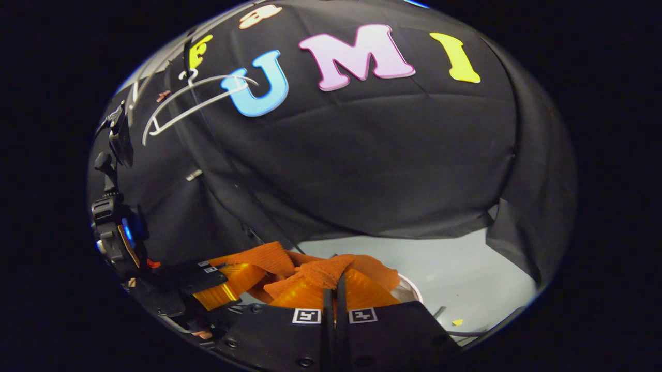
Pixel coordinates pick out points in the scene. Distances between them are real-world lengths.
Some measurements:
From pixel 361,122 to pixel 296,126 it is 24 cm.
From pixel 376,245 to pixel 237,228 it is 102 cm.
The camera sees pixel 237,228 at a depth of 108 cm.
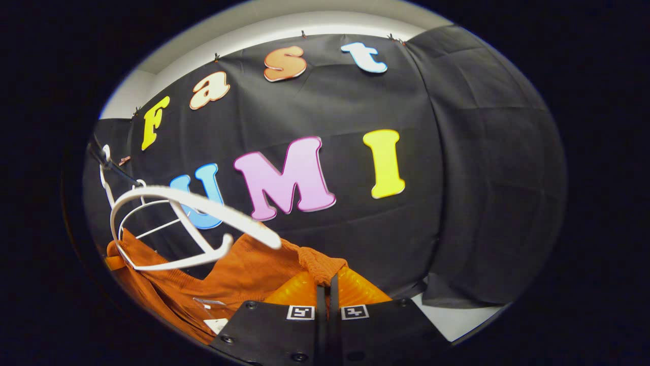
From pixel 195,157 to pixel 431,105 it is 116 cm.
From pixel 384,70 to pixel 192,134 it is 97 cm.
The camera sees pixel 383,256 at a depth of 67 cm.
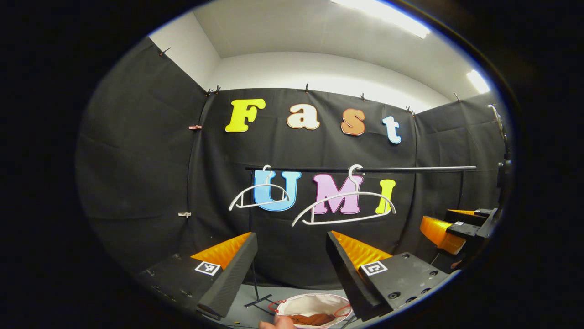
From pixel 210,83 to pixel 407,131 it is 204 cm.
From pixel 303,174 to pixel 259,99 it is 76 cm.
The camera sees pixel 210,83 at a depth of 114 cm.
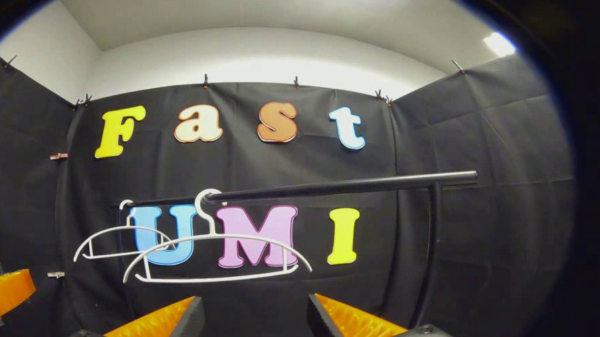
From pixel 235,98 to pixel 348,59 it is 121 cm.
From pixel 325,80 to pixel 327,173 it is 80 cm.
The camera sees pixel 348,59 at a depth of 167 cm.
